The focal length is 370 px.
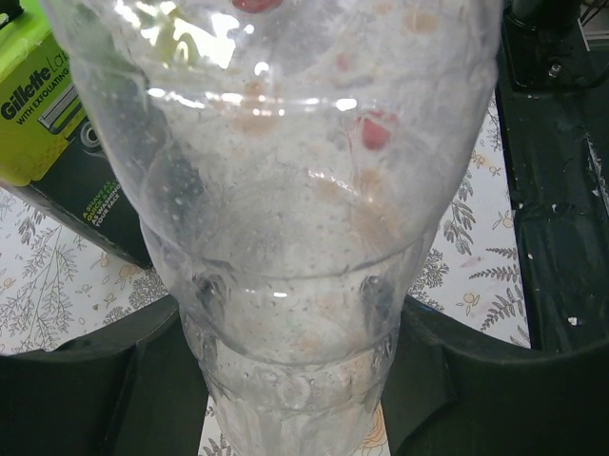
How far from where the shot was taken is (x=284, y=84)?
6.4 centimetres

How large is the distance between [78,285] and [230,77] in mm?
333

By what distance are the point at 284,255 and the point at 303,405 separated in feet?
0.137

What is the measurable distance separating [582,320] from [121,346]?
30.3 cm

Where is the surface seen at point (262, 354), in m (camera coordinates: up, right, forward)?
(-0.028, -0.008, 0.084)

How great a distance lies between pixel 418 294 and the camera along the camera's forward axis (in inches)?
11.10

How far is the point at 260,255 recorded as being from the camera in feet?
0.242

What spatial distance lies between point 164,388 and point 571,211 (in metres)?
0.330

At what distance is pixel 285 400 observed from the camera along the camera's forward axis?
0.089 m

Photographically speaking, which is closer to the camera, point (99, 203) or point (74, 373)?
point (74, 373)

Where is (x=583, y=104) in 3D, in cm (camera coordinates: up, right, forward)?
(11.6, 26.2, 33.7)

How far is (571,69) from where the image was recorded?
13.79 inches

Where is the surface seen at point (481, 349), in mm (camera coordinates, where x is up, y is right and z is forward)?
(-23, 36, 71)

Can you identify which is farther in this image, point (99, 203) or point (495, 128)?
point (495, 128)

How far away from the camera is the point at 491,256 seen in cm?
28.7

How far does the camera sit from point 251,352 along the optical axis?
0.085 m

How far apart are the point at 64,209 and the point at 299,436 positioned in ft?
0.683

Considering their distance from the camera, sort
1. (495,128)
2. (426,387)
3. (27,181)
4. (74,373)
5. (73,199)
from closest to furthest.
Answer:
1. (74,373)
2. (426,387)
3. (27,181)
4. (73,199)
5. (495,128)

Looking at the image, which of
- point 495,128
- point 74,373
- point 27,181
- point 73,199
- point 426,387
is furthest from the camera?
point 495,128

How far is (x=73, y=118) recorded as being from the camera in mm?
216

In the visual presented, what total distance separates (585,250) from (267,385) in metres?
0.297

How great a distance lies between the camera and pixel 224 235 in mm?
75
